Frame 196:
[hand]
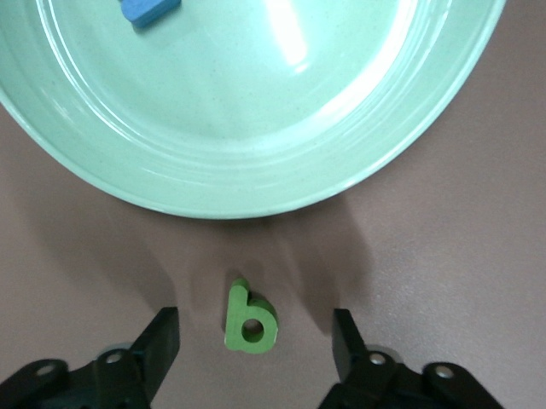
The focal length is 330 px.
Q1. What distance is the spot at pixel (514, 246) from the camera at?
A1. 5.7 in

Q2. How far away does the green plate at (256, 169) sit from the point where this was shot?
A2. 5.4 in

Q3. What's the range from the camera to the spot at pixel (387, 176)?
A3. 5.7 in

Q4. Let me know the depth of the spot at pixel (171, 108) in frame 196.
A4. 5.6 in

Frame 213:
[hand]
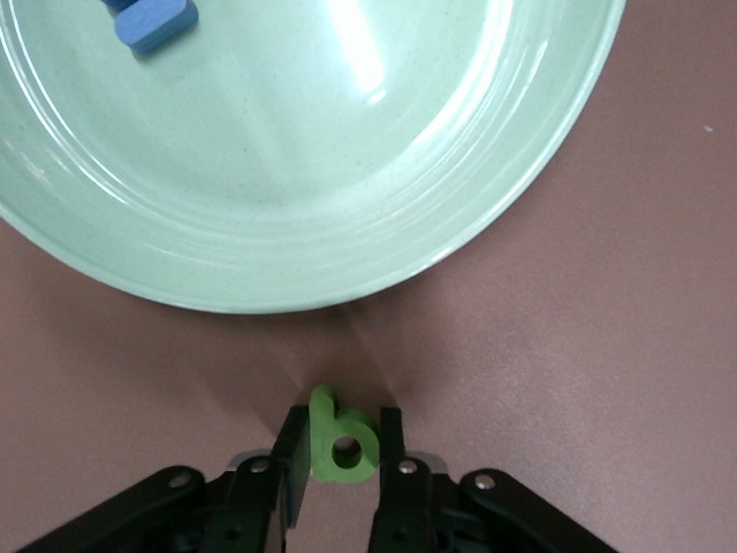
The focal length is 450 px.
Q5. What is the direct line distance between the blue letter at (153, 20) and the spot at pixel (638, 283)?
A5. 6.8 in

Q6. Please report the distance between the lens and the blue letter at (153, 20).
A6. 5.1 in

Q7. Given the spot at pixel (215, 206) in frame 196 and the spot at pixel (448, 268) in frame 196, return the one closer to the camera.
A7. the spot at pixel (215, 206) in frame 196

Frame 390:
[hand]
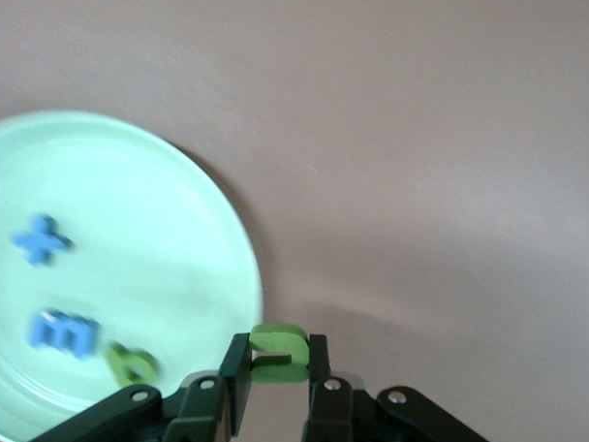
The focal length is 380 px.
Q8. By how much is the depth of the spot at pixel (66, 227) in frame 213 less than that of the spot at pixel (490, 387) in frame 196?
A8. 1.1 in

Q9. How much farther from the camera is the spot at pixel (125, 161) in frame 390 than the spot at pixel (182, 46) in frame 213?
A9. 3.3 in

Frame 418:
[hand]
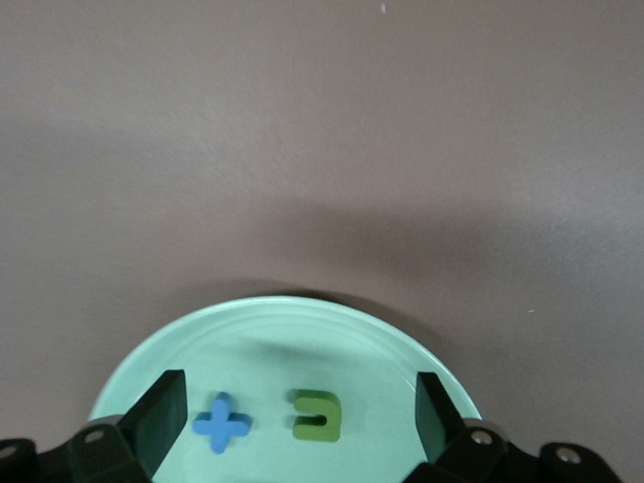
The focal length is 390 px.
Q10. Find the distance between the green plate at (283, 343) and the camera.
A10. 7.7 in

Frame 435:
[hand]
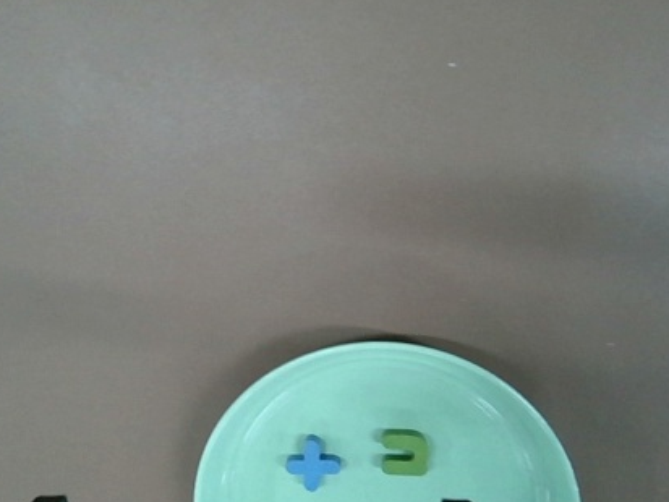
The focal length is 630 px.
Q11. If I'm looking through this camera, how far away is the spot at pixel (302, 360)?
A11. 12.1 in

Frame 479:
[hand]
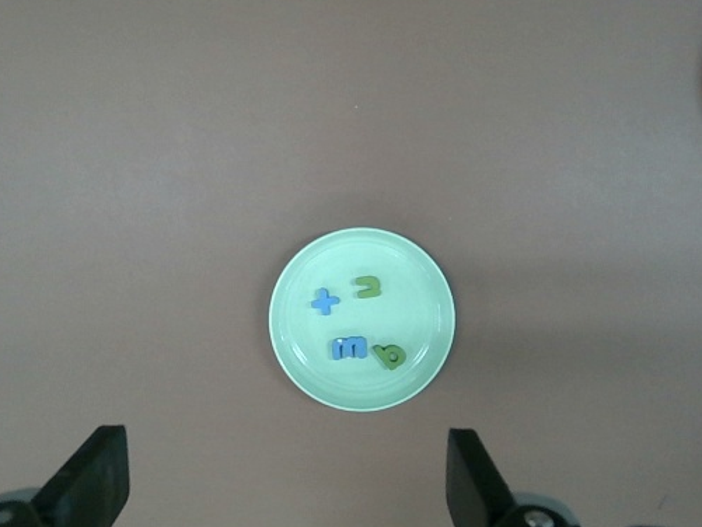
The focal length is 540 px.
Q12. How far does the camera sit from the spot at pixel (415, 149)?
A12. 23.7 in

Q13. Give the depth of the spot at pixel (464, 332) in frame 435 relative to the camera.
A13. 13.0 in

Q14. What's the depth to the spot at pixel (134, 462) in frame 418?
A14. 3.4 in

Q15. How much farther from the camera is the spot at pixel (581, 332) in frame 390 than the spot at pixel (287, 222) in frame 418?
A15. 1.7 in

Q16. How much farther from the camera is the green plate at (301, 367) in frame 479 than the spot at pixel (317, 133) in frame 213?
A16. 18.2 in

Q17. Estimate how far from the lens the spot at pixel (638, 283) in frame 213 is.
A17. 5.8 in

